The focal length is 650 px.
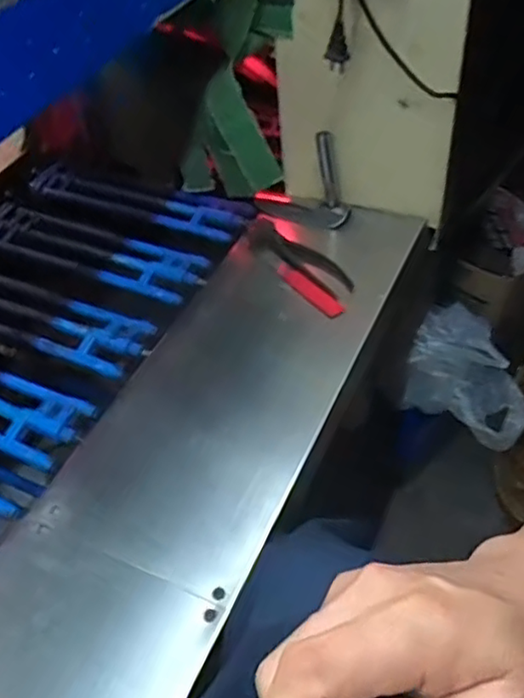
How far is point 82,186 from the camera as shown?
1131 mm

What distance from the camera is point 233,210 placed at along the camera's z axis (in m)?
1.056

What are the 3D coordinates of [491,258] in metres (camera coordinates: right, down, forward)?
(0.631, -0.248, 1.765)

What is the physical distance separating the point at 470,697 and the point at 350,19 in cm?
69.1

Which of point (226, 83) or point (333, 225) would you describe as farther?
point (333, 225)

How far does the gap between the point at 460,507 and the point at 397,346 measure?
1.603 ft

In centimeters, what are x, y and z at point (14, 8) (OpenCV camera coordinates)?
(-17.1, -23.5, 44.7)

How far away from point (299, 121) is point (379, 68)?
15.0cm

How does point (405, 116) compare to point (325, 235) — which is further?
point (325, 235)

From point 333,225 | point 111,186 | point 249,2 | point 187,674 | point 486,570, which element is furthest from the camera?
point 111,186

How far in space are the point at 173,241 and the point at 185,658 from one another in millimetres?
645

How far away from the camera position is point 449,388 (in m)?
1.170

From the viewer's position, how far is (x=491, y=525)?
1.395 m

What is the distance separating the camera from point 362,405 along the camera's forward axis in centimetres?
123.5

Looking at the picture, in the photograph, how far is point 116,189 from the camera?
3.652 ft

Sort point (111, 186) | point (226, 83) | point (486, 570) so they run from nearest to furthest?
point (486, 570) → point (226, 83) → point (111, 186)

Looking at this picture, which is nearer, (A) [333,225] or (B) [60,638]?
(B) [60,638]

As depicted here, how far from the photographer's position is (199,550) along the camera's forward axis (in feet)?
2.003

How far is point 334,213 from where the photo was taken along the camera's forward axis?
3.126 ft

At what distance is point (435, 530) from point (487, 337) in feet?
1.513

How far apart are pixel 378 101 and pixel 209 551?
57.0cm

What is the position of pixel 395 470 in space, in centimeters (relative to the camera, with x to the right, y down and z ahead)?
(28.8, 26.2, 139.5)

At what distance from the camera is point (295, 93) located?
82.7cm
